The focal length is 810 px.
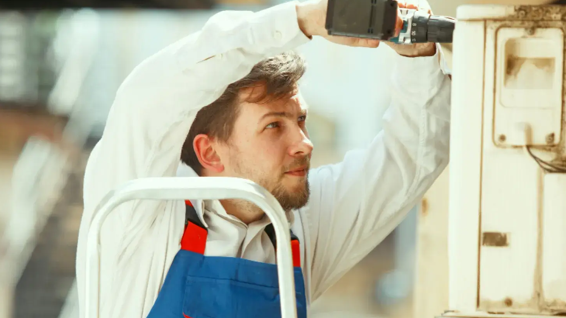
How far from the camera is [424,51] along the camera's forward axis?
1815mm

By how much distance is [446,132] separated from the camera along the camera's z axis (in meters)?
1.97

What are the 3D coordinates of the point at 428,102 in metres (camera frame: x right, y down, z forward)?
(0.34, -0.13, 1.90)

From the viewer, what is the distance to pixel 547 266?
4.28ft

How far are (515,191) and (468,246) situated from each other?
119 millimetres

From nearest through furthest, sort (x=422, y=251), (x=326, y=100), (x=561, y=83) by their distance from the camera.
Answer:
(x=561, y=83) → (x=422, y=251) → (x=326, y=100)

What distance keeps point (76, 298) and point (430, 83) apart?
5.84 m

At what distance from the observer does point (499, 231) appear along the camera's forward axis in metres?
1.34

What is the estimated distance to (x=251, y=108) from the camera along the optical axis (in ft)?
6.59

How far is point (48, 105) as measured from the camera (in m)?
8.32

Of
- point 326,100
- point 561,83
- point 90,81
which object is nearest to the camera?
point 561,83

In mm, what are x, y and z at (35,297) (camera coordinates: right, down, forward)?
(-2243, 1255, 7314)

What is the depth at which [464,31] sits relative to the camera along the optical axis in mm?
1348

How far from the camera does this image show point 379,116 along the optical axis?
43.8 ft

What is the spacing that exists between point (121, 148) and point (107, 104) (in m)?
7.22

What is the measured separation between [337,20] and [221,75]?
0.33 meters

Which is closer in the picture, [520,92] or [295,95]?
[520,92]

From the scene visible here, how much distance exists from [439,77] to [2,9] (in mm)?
8101

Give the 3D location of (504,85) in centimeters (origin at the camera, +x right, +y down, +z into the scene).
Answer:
(37, -12, 135)

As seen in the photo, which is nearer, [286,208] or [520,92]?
[520,92]

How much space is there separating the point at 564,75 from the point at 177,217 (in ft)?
3.12

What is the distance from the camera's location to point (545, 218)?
1315 mm

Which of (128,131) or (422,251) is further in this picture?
(422,251)
